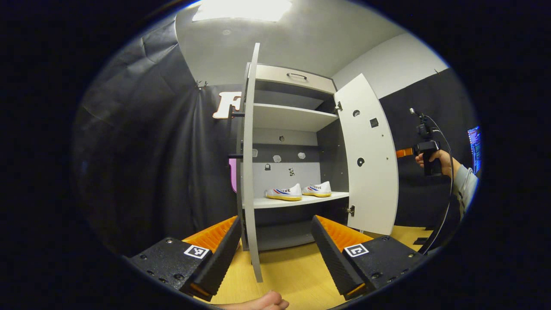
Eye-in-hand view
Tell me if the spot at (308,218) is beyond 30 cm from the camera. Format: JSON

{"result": true}

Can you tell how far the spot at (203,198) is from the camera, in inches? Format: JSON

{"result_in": 31.6}

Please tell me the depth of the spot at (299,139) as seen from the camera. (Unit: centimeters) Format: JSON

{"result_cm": 82.8}

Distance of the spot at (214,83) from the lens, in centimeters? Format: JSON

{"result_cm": 101.7}

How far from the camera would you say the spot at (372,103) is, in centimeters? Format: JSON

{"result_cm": 41.2}

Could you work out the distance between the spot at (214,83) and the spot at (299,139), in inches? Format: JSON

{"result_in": 38.9}

